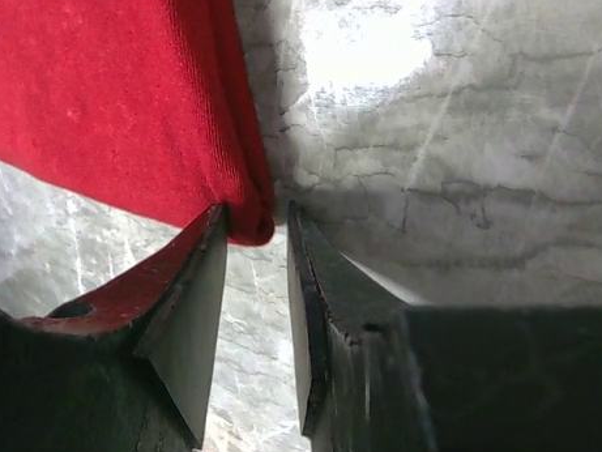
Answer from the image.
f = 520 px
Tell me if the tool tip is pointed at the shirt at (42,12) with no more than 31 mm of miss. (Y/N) N
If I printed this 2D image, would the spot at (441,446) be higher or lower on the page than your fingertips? lower
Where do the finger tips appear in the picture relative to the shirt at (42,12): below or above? below
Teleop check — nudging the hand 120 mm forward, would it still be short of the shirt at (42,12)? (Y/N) N
